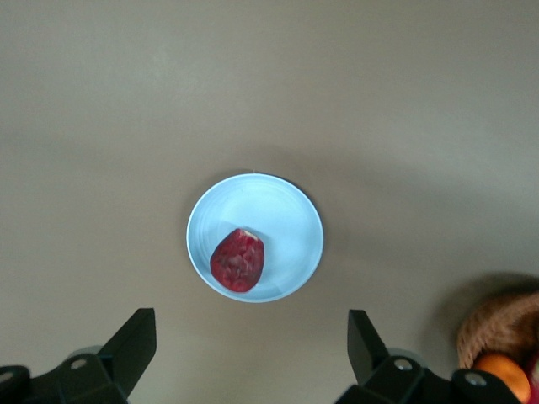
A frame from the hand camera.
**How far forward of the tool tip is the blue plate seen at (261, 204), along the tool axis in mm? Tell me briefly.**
Approximately 327 mm.

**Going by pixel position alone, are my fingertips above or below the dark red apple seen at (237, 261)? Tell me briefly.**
In the image, the fingertips are below the dark red apple seen at (237, 261).

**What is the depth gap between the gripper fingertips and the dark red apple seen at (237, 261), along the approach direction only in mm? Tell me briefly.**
278 mm in the pointing direction.

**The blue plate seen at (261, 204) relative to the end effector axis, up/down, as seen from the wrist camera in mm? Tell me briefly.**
36 mm up in the wrist view.

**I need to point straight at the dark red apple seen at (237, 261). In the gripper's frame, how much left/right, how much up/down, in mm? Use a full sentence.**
It's 38 mm to the left and 38 mm down in the gripper's frame.

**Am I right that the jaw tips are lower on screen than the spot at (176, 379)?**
No.

